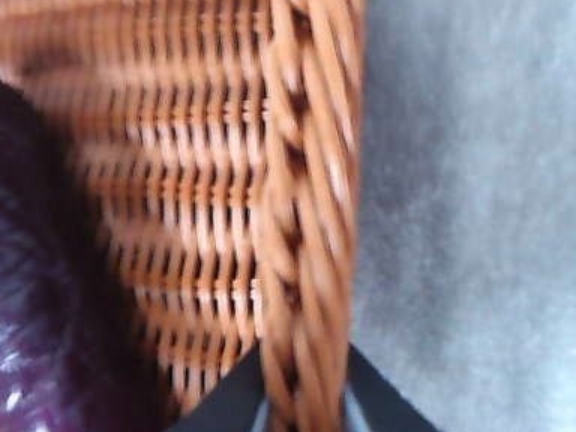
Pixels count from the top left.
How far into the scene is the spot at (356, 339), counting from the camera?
around 17.3 cm
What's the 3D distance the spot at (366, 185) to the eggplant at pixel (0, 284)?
around 8.9 cm
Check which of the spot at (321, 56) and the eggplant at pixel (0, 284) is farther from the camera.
the eggplant at pixel (0, 284)
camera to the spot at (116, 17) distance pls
around 18.6 cm
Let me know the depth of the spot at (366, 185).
around 17.2 cm
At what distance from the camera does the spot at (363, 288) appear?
around 17.2 cm
